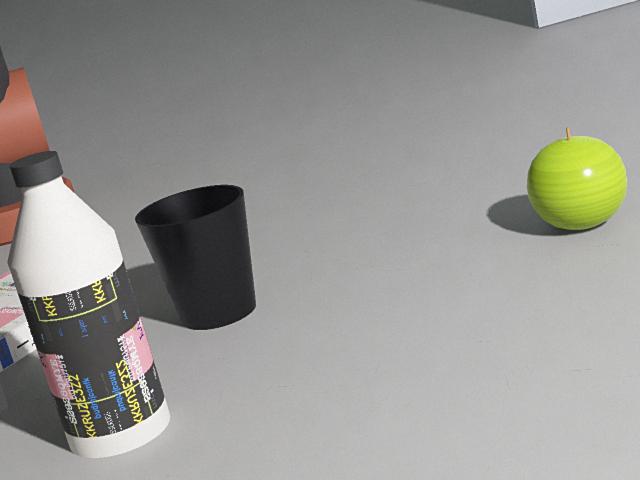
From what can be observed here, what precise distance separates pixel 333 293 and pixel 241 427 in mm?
202

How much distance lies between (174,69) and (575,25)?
0.72m

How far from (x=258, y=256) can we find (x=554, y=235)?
0.27 m

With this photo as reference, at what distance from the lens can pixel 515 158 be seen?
115.6cm

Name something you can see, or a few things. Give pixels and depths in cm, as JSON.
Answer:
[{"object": "bottle", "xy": [83, 316], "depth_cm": 73.5}]

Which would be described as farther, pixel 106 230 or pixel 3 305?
pixel 3 305

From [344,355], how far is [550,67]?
2.453 feet

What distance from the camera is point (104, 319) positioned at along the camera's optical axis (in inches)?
29.20

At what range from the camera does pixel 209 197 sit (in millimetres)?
962

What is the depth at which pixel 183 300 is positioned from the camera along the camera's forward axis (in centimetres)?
92.1

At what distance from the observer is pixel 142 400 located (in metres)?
0.77

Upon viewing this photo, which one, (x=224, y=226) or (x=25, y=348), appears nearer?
(x=224, y=226)

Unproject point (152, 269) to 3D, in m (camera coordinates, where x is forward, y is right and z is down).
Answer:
(1.093, -0.153, 0.027)

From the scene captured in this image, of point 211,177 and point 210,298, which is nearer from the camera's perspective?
point 210,298

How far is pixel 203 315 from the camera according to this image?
922mm

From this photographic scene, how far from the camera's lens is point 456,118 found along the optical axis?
1342mm

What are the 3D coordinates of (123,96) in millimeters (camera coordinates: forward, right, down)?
(1929, -316, -231)

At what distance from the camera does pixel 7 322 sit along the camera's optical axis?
3.193 ft
